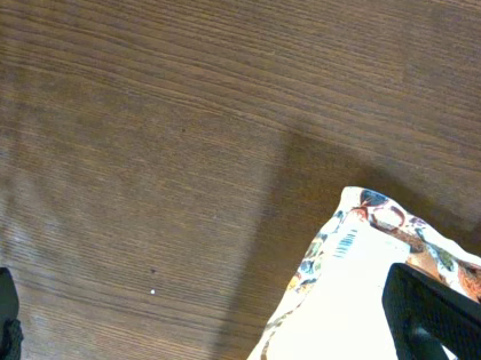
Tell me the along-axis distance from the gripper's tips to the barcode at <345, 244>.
About 0.125 meters.
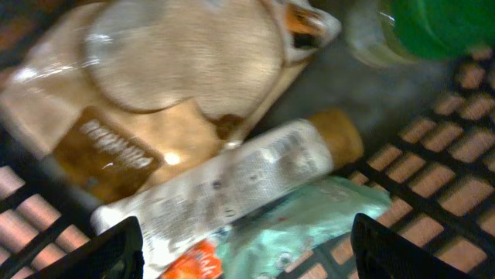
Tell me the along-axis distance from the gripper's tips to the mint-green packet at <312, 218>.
About 0.055 meters.
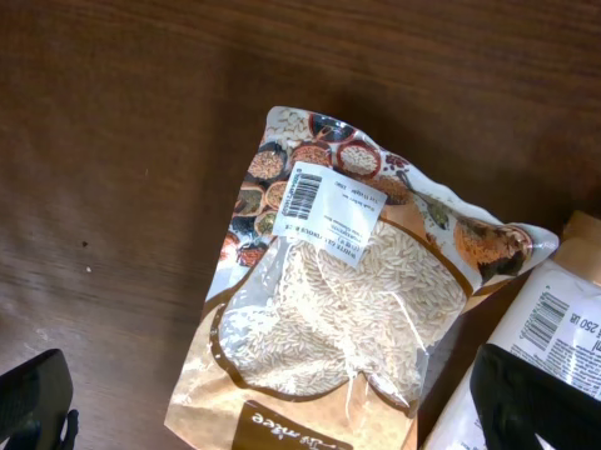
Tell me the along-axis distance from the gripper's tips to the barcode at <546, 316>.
About 0.077 meters.
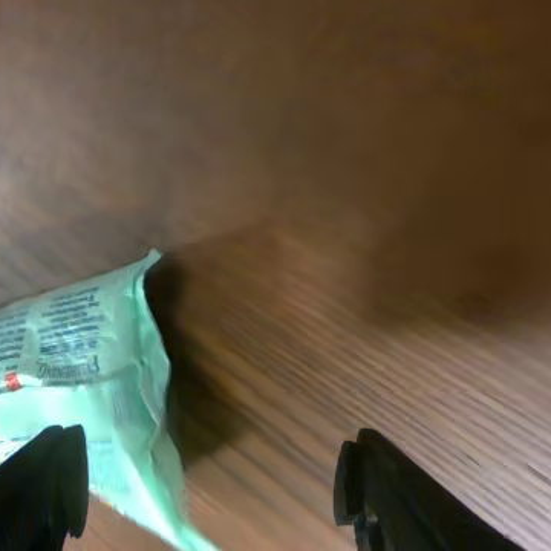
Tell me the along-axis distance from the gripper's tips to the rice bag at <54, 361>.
About 0.040 meters.
